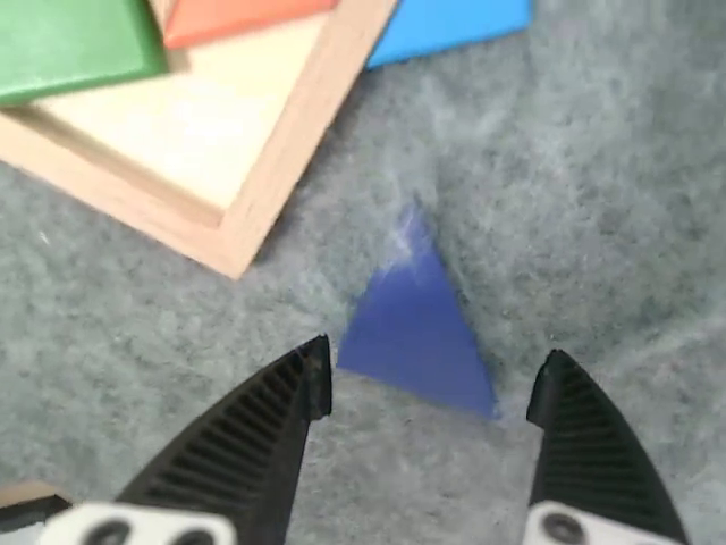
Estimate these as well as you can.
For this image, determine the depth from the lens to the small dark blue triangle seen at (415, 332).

13.5 cm

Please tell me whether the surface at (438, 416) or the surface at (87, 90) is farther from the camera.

the surface at (438, 416)

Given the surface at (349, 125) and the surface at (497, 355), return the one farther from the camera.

the surface at (497, 355)

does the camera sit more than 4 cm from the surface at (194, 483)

yes

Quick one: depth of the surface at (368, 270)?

13.0 cm

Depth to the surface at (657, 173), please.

12.2 cm

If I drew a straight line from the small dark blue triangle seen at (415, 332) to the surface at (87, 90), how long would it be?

9.2 cm

